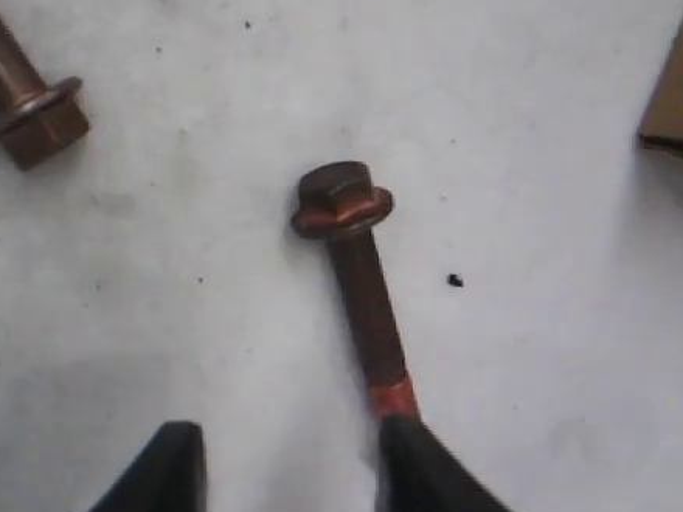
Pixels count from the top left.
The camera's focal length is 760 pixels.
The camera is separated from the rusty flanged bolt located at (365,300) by 6 inches.
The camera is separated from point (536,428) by 8 inches.
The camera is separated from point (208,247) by 6 inches.
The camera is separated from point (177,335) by 6 inches.
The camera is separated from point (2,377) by 6 inches.
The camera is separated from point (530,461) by 8 inches.
